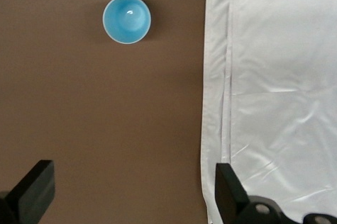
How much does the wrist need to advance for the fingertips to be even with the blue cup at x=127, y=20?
Roughly 36.2cm ahead of the tips.
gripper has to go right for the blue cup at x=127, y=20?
No
